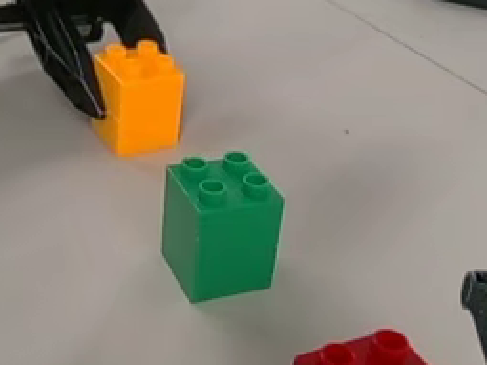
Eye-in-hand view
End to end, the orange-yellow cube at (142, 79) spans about 49 mm.
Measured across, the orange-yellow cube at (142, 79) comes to 35 mm.
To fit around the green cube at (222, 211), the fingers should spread 42 mm.
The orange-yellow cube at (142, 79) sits 326 mm from the camera.
